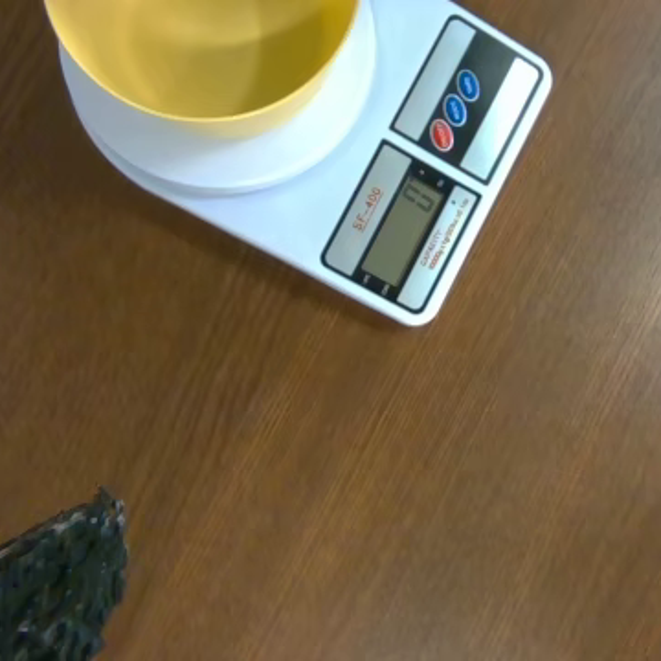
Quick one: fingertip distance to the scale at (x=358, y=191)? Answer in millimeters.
approx. 217 millimeters

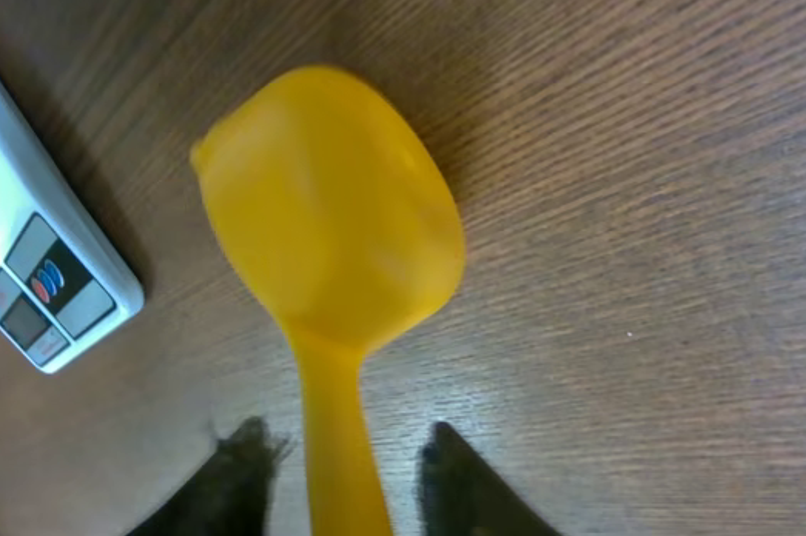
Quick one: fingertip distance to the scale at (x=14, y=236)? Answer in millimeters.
approx. 227 millimeters

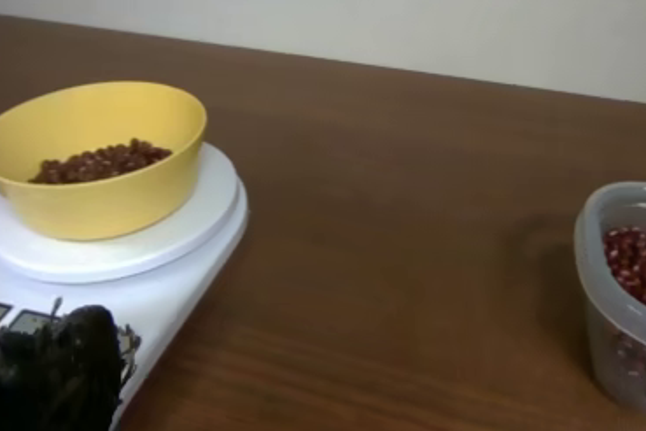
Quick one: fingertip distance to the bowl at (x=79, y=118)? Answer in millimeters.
approx. 341 millimeters

